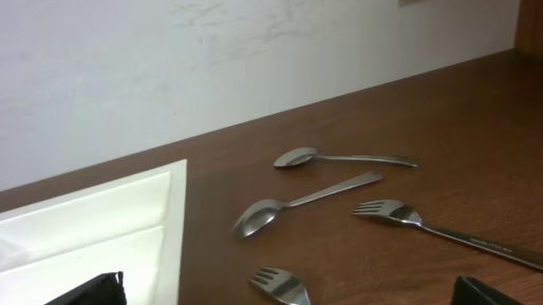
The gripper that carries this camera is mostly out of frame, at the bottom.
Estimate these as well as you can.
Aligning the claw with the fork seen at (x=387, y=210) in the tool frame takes 104 millimetres to the right and 117 millimetres down.
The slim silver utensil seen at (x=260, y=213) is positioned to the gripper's left.
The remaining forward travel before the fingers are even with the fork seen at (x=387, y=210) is 232 millimetres.
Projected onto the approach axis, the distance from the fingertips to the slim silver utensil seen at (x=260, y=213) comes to 267 millimetres.
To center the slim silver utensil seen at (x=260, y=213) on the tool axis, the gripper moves 29 millimetres to the left and 143 millimetres down.
